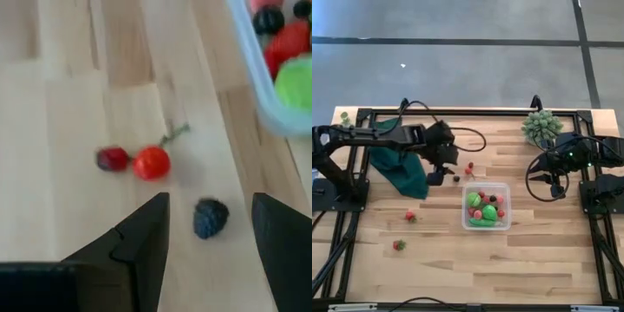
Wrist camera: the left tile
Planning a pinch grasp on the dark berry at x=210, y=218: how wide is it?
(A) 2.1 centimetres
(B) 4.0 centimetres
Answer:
(A)
